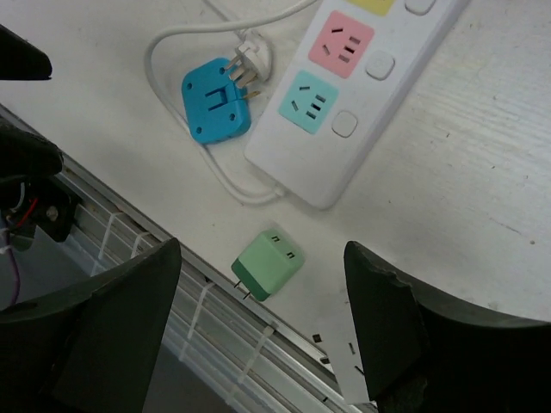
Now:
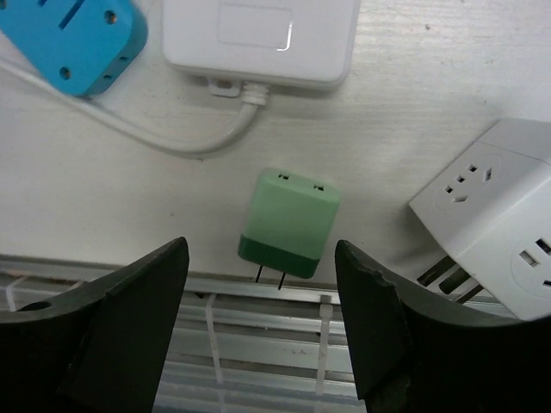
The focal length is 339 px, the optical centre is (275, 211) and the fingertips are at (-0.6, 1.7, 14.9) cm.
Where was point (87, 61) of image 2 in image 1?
[212, 130]
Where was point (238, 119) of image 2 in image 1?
[267, 196]
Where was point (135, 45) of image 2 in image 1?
[240, 131]
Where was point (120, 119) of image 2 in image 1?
[214, 162]
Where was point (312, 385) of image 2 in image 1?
[238, 374]
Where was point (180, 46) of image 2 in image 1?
[252, 152]
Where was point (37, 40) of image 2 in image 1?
[195, 110]
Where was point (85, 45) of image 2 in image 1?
[215, 123]
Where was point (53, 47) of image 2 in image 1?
[200, 117]
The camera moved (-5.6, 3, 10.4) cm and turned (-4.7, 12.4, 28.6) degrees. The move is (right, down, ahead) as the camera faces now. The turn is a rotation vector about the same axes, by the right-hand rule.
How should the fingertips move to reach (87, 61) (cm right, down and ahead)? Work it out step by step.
Match in image 1: (212, 130)
Lens distortion: small
Corrected for the turn = (212, 130) rotated by (4.7, -12.4, -28.6) degrees = (90, 157)
Shift in y = 157 - 61 = 96 px
Pixels from centre = 157 - 211 = -54 px
Depth = (focal length × move down - pixels from centre × move ahead) / shift = (339 × 3 - (-54) × 10.4) / 96 = (1017 - (-561.6)) / 96 = 1578.6 / 96 = 16.4 cm
Right of the camera ≈ -9.2 cm
Down from the camera ≈ -7.4 cm
Offset = (right, down, depth) - fingertips = (-9.2, -7.4, 16.4) - (-0.6, 1.7, 14.9) = (-8.6, -9.1, 1.5) cm
If I closed now, would that point be between the fingertips? no
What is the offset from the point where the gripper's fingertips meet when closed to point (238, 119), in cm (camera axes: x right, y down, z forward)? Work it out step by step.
Match in image 1: (267, 196)
Lens distortion: small
Corrected for the turn = (267, 196) rotated by (4.7, -12.4, -28.6) degrees = (181, 192)
Shift in y = 192 - 119 = 73 px
Pixels from centre = 192 - 211 = -19 px
Depth = (focal length × move down - pixels from centre × move ahead) / shift = (339 × 3 - (-19) × 10.4) / 73 = (1017 - (-197.6)) / 73 = 1214.6 / 73 = 16.6 cm
Right of the camera = (x - centre x) × depth / focal length = (238 - 275) × 16.6 / 339 = -1.8 cm
Down from the camera = (y - centre y) × depth / focal length = (119 - 211) × 16.6 / 339 = -4.5 cm
Offset = (right, down, depth) - fingertips = (-1.8, -4.5, 16.6) - (-0.6, 1.7, 14.9) = (-1.2, -6.2, 1.7) cm
If I closed now, would that point be between the fingertips? no
